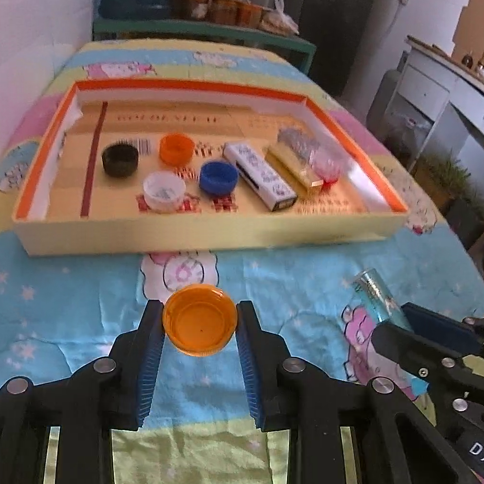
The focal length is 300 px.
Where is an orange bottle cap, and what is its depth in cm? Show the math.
Position in the image: (199, 324)
Edges: (199, 283), (199, 357)
Apparent size = 357 - 283 = 74 px
Actual size ≈ 3.1 cm
Distance from the camera = focal length · actual size / apparent size = 300 · 3.1 / 74 = 12.6 cm
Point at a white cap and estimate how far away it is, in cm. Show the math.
Position in the image: (163, 191)
Edges: (143, 191), (186, 191)
Apparent size = 186 - 143 = 43 px
Actual size ≈ 3.1 cm
Distance from the camera = focal length · actual size / apparent size = 300 · 3.1 / 43 = 21.6 cm
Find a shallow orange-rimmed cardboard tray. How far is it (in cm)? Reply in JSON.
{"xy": [208, 235], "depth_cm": 18.2}
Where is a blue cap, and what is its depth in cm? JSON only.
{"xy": [218, 178], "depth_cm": 23.9}
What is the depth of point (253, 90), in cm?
34.1
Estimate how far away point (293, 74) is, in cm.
55.5
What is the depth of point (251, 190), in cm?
24.3
